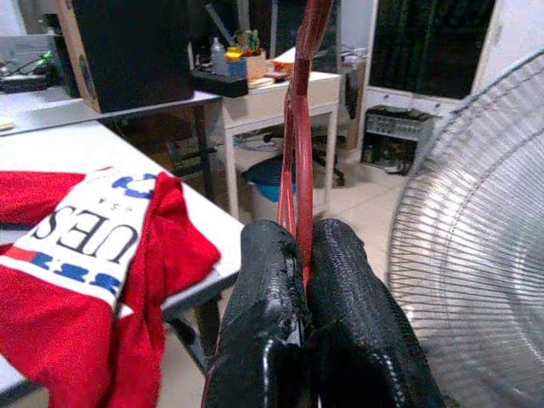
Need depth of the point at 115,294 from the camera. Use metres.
0.254 m
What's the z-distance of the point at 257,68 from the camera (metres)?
1.246 m
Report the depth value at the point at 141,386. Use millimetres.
246 mm
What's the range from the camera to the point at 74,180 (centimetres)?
42.9 cm
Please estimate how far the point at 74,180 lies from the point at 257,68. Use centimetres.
95.8 cm
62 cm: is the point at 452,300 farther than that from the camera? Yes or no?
no
